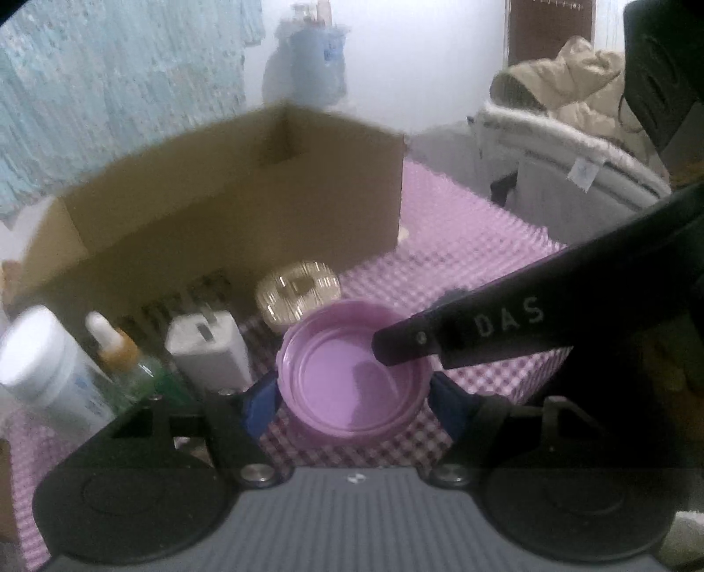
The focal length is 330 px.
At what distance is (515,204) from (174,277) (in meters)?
0.731

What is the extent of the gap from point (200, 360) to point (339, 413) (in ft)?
0.315

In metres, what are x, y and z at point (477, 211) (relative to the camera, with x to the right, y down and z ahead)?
(0.138, -0.098, 0.346)

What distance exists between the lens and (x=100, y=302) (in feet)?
0.561

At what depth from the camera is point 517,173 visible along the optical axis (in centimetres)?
65.3

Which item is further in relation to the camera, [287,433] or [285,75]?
[285,75]

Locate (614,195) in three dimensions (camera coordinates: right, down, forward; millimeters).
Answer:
(495, -198, 462)

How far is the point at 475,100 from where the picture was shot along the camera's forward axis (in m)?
2.223

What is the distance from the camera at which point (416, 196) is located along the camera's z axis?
37.6 cm

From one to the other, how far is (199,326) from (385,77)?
78.81 inches

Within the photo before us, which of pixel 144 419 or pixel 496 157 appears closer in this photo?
pixel 144 419

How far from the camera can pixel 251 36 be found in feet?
3.585

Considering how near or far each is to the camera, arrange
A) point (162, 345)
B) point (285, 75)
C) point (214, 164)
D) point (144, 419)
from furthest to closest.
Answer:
point (285, 75), point (214, 164), point (162, 345), point (144, 419)

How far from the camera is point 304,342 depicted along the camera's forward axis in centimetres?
15.5

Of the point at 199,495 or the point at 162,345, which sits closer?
the point at 199,495

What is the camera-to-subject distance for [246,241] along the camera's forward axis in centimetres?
22.0

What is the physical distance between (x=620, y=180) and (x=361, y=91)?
5.221 feet

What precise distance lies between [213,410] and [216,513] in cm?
4.7

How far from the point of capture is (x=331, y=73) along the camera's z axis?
4.077 ft

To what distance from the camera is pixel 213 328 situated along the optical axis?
185 millimetres

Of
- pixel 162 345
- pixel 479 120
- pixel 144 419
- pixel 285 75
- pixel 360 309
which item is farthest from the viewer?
pixel 285 75

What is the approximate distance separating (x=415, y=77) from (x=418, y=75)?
31 mm

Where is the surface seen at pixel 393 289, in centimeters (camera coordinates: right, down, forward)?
(2.9, -0.7, 25.9)
